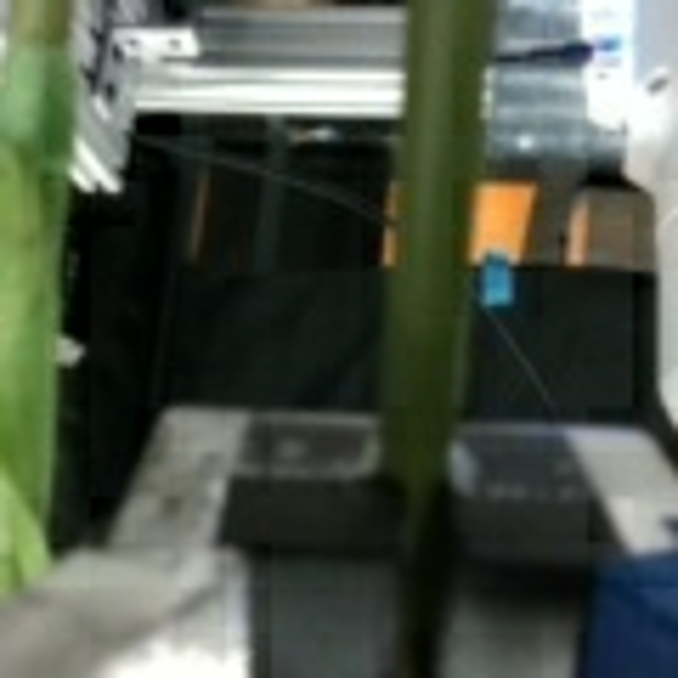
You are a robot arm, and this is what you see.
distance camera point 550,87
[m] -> 0.530
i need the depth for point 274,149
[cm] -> 196.5
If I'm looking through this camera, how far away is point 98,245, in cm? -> 106.0
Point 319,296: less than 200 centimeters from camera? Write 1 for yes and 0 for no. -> 1
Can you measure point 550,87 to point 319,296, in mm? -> 658
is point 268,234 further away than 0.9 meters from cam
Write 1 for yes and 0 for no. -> 1
